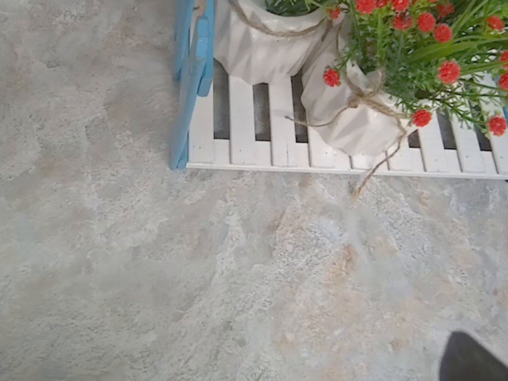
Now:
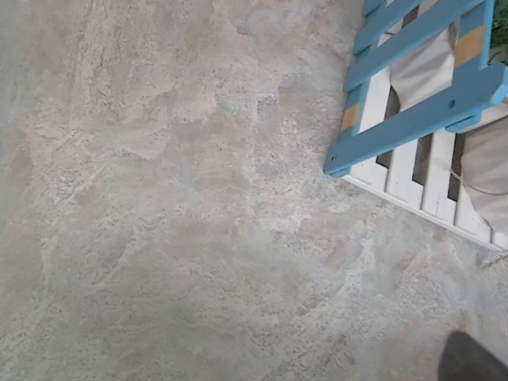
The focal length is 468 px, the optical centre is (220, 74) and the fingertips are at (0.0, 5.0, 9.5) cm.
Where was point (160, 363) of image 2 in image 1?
out of view
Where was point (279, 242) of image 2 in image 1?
[139, 257]
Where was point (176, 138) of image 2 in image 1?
[5, 199]
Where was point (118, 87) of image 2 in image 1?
out of view
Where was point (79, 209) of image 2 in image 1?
out of view
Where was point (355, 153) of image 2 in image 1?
[191, 138]
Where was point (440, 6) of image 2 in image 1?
out of view
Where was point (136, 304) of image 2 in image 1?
out of view
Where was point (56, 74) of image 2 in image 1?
out of view
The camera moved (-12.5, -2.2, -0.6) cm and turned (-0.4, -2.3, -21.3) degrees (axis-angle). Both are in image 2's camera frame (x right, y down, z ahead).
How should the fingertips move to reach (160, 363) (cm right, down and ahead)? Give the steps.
In image 1: out of view, so can't triangulate
Depth ≈ 29.0 cm
Right of the camera ≈ -3.7 cm
Down from the camera ≈ 16.8 cm
Offset = (right, down, depth) − fingertips = (-3.7, 16.8, 29.0) − (0.0, 5.0, 9.5) = (-3.7, 11.8, 19.5) cm
Would the fingertips close on that exact spot? no
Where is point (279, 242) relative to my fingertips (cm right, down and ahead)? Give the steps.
In image 1: (139, 257)
Lens distortion: small
Corrected for the turn = (139, 257) rotated by (0.4, 2.3, 21.3) degrees = (98, 214)
Shift in x = 98 − 279 = -181 px
Pixels from centre = 98 − 220 = -122 px
Depth = (focal length × move right − pixels from centre × move ahead) ÷ shift = (468 × (-12.5) − (-122) × (-0.6)) ÷ (-181) = (-5850 − 73.2) ÷ (-181) = -5923.2 ÷ (-181) = 32.7 cm
Right of the camera ≈ 4.2 cm
Down from the camera ≈ 11.0 cm
Offset = (right, down, depth) − fingertips = (4.2, 11.0, 32.7) − (0.0, 5.0, 9.5) = (4.2, 6.0, 23.2) cm
Would the fingertips close on that exact spot? no
